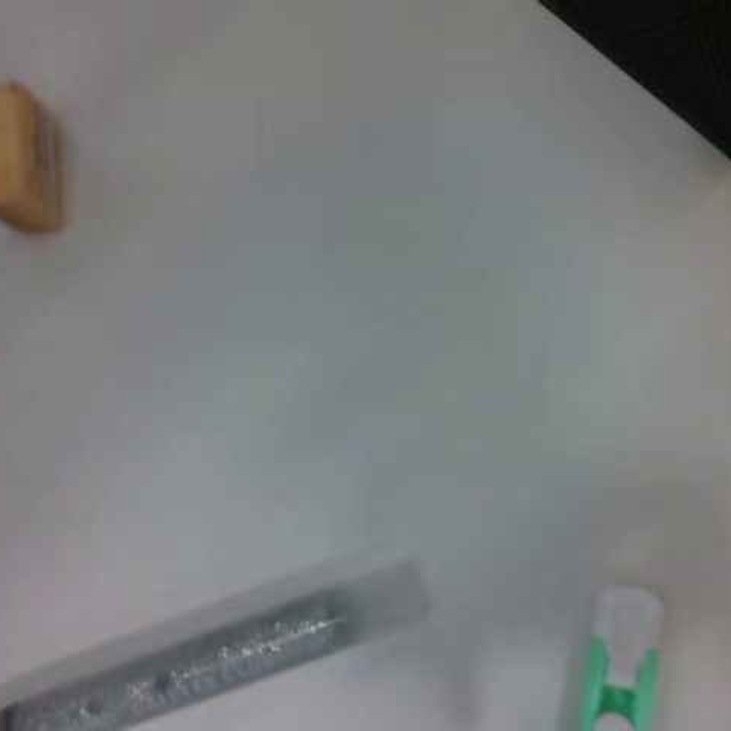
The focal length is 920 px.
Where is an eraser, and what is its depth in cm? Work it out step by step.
Pixel: (23, 157)
Endpoints: (19, 84), (21, 230)
Size in pixels = sqrt((21 - 19)^2 + (230 - 84)^2) = 146 px
Physical size: about 3.6 cm
Distance = focal length * physical size / size in pixels = 920 * 3.6 / 146 = 22.7 cm
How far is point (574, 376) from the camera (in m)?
0.227
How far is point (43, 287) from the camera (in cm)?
24.2
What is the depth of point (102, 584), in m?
0.226
